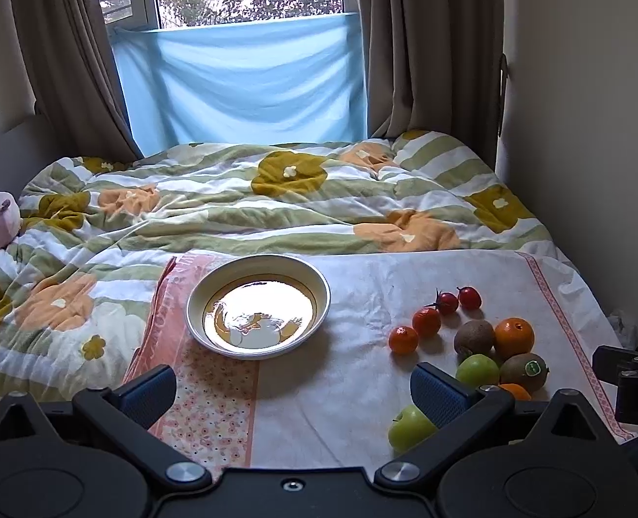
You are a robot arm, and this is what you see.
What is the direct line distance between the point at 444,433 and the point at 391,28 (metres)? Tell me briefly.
Straight-line distance, the point at 444,433 to the point at 391,28: 1.47m.
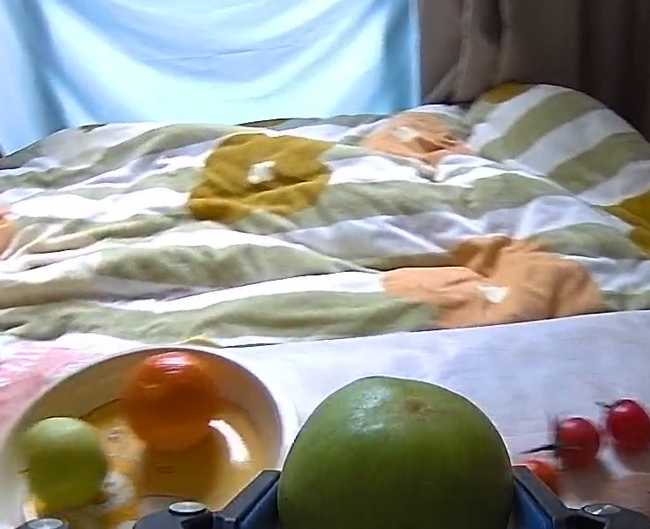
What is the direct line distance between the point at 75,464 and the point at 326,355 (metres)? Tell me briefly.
Straight-line distance, the point at 75,464 to the point at 326,355: 0.20m.
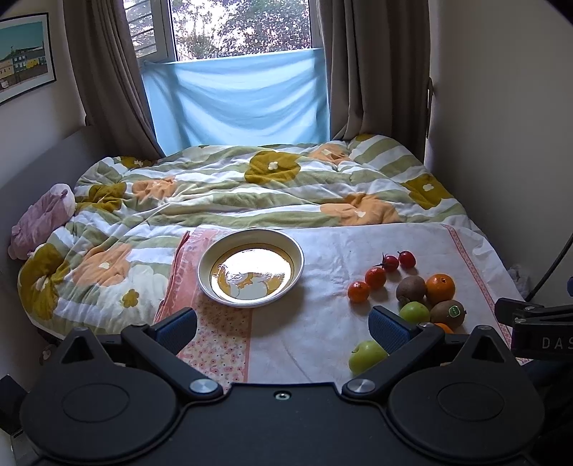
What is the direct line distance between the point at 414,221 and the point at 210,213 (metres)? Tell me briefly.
Straight-line distance, the point at 414,221 to the point at 210,213: 0.77m.
